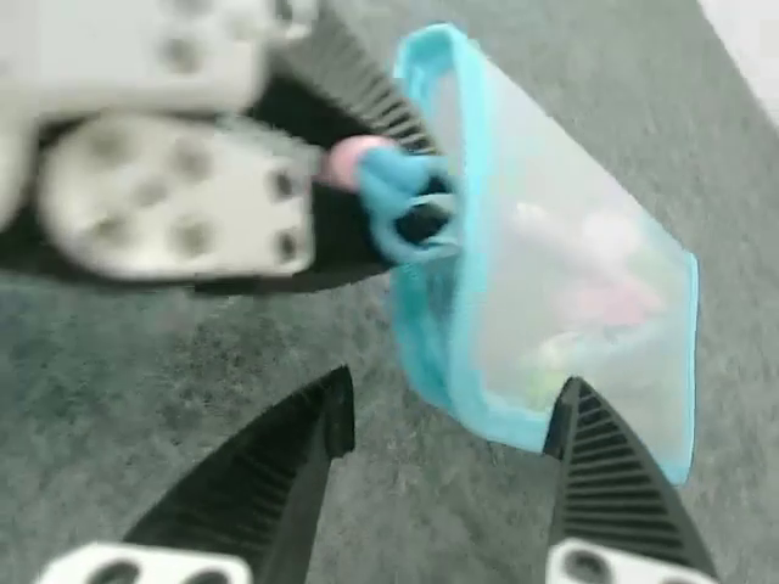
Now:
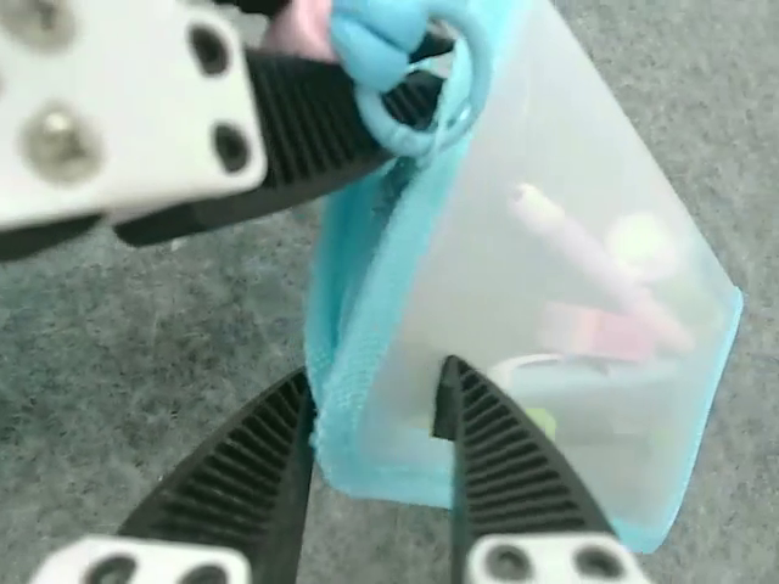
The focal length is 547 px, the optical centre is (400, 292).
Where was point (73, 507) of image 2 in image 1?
[116, 481]
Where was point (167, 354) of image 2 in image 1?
[203, 353]
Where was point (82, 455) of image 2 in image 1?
[126, 436]
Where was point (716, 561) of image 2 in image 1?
hidden
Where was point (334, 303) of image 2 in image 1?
moved
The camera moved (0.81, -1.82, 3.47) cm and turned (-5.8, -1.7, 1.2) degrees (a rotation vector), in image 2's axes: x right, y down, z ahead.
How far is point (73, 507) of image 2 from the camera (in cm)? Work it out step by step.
Match in image 1: (116, 481)
Lens distortion: small
Without the rotation = (116, 481) rotated by (5.8, 1.7, -1.2) degrees = (147, 424)
Disparity in y = 424 − 507 = -83 px
Pixels from centre = 424 − 292 = 132 px
Depth = (focal length × move down − pixels from centre × move ahead) ÷ disparity = (547 × (-1.82) − 132 × 3.47) ÷ (-83) = (-995.54 − 458.04) ÷ (-83) = -1453.58 ÷ (-83) = 17.5 cm
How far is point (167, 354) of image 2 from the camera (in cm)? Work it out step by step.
Match in image 1: (203, 353)
Lens distortion: small
Without the rotation = (203, 353) rotated by (5.8, 1.7, -1.2) degrees = (223, 301)
Disparity in x = 223 − 167 = 56 px
Pixels from centre = 223 − 400 = -177 px
Depth = (focal length × move right − pixels from centre × move ahead) ÷ disparity = (547 × 0.81 − (-177) × 3.47) ÷ 56 = (443.07 − (-614.19)) ÷ 56 = 1057.26 ÷ 56 = 18.9 cm
